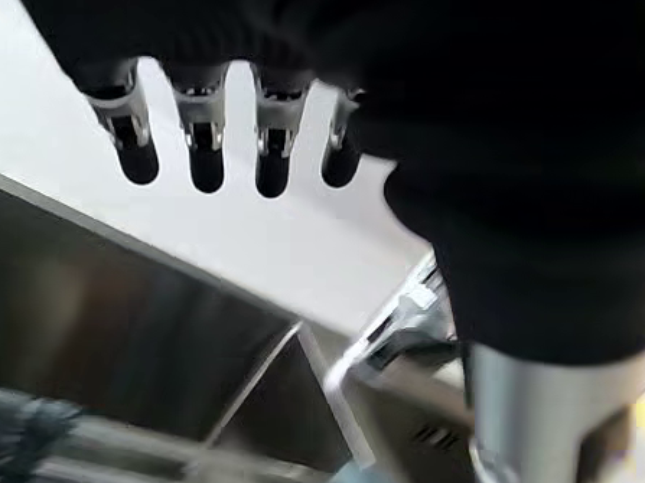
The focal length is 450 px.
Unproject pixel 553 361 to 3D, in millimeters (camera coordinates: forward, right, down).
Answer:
(77, 38, 20)

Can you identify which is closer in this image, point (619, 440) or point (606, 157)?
point (606, 157)

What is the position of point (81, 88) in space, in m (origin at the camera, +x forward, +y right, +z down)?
(0.117, -0.064, -0.041)

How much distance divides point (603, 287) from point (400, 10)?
4.7 cm

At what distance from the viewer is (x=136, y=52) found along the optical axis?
0.256 ft

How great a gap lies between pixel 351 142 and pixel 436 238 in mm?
20

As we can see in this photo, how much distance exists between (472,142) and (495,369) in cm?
4.5

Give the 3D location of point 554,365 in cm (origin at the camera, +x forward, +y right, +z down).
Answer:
(7.8, 3.8, 2.1)

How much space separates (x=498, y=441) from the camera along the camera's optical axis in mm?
93

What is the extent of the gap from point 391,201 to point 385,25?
2.9 centimetres

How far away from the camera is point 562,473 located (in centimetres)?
9.5

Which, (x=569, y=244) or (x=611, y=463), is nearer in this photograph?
(x=569, y=244)

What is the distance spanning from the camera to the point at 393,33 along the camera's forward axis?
0.179ft

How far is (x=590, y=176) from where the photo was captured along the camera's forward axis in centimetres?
5.4

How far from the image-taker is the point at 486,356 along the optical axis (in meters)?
0.082

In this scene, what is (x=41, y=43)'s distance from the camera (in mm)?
451

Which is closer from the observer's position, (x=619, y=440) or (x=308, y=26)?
(x=308, y=26)

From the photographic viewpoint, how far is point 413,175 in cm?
6.9

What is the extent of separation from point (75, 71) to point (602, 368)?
113mm

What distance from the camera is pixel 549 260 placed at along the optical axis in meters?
0.064
